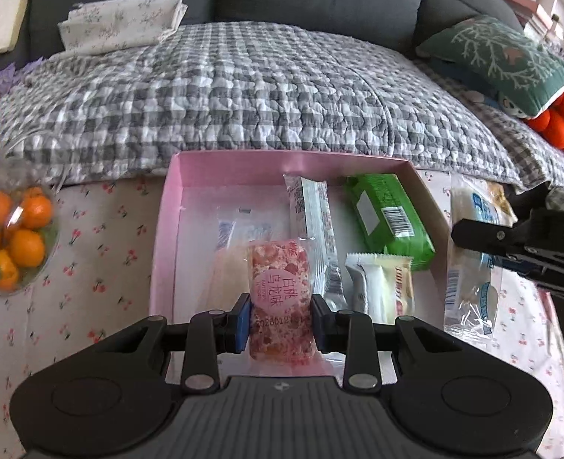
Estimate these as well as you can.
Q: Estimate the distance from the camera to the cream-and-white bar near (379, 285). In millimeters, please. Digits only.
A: 198
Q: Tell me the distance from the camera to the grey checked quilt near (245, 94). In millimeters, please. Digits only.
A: 272
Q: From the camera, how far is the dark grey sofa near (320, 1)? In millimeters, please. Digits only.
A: 498
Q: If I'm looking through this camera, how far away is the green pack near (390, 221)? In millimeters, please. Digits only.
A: 219
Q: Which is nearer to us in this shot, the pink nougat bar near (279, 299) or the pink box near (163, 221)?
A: pink nougat bar
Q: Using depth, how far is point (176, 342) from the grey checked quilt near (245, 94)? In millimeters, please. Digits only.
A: 262
